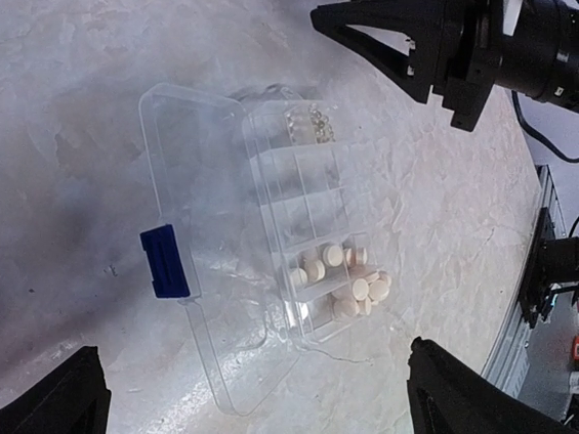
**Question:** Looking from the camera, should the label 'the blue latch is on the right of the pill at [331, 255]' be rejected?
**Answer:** yes

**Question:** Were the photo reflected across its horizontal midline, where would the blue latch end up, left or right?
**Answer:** left

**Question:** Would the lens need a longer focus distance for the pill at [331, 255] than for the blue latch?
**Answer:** yes

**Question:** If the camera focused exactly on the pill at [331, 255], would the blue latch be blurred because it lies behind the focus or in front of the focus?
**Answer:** in front of the focus

